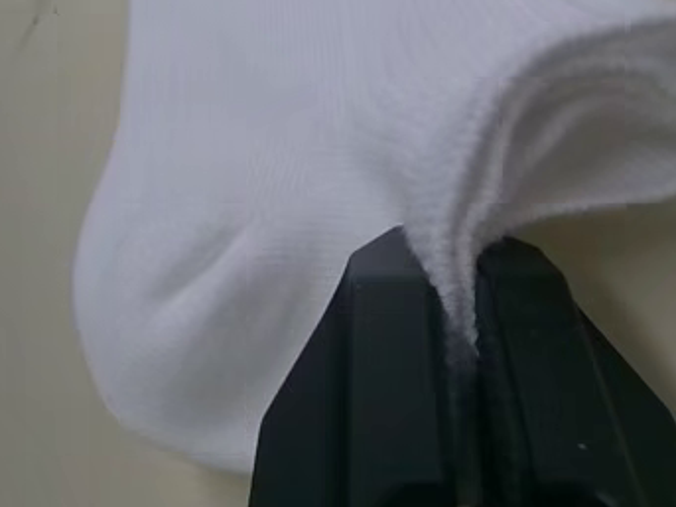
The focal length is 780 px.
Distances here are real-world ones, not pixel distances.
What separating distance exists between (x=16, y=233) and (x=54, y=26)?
5.5 centimetres

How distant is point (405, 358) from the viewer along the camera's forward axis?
69mm

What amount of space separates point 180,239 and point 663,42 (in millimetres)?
76

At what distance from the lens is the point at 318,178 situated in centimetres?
11.6

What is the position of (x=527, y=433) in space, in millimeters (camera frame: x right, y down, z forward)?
(15, 14, 64)

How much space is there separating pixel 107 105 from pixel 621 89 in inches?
4.78

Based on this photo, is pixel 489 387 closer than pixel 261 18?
Yes

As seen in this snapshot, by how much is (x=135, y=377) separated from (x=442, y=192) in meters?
0.062

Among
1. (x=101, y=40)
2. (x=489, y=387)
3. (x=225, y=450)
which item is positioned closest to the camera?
(x=489, y=387)

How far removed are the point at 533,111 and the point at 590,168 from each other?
0.046 ft

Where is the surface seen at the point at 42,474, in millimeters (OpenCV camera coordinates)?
(-53, 39, 144)

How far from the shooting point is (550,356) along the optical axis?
2.69 inches

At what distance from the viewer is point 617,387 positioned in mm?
68

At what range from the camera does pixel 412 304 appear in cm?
7.3

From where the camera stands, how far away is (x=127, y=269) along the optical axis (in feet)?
0.411

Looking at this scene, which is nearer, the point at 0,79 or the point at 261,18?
the point at 261,18

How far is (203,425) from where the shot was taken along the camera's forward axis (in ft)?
0.374

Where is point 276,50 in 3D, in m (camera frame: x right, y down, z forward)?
(-0.011, -0.036, 0.136)

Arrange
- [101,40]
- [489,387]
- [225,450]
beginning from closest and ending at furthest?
[489,387], [225,450], [101,40]

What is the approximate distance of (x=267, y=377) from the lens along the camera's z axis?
111 millimetres

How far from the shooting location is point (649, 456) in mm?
63
